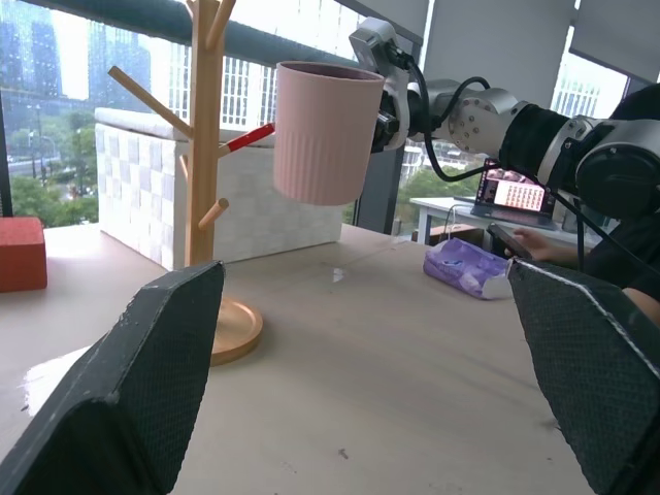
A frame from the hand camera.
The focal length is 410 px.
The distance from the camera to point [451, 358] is 0.401 m.
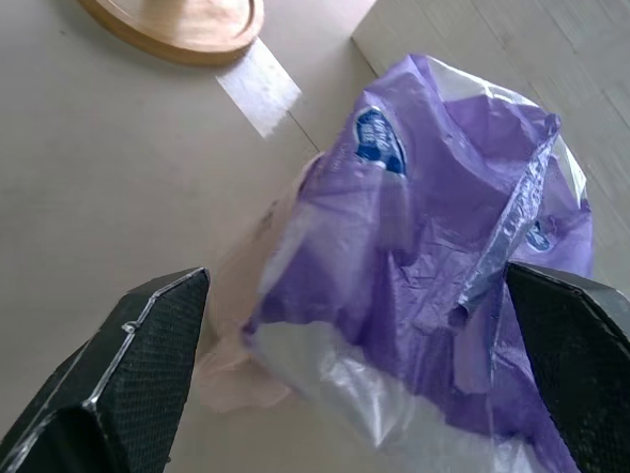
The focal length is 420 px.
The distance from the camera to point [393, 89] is 0.124 m.
